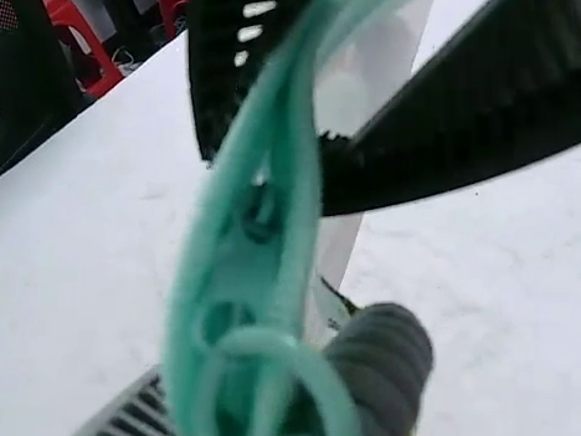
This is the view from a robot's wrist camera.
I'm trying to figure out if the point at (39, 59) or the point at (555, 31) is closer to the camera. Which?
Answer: point at (555, 31)
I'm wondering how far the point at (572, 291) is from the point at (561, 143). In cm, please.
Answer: 22.4
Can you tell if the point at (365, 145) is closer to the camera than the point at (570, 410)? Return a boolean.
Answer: true
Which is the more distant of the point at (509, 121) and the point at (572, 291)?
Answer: point at (572, 291)
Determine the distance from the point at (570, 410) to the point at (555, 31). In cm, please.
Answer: 20.5
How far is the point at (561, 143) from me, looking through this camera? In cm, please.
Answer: 7.5
